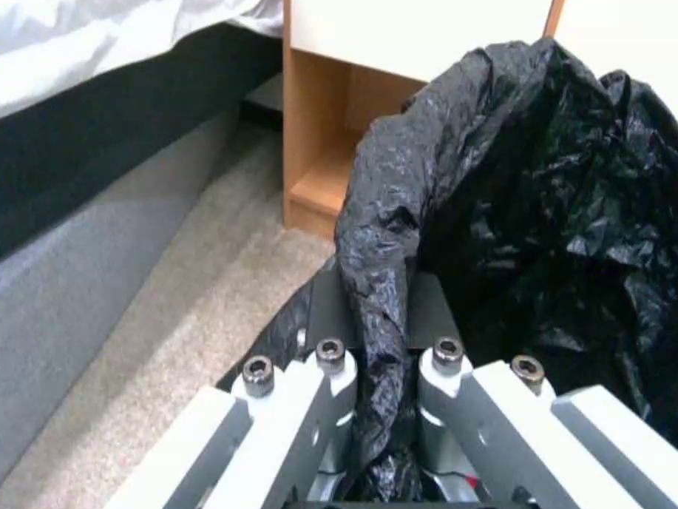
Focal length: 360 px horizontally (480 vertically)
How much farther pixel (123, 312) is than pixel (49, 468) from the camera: 15.4 centimetres.
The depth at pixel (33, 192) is 36.0 centimetres.
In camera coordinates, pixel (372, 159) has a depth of 12.9 centimetres.
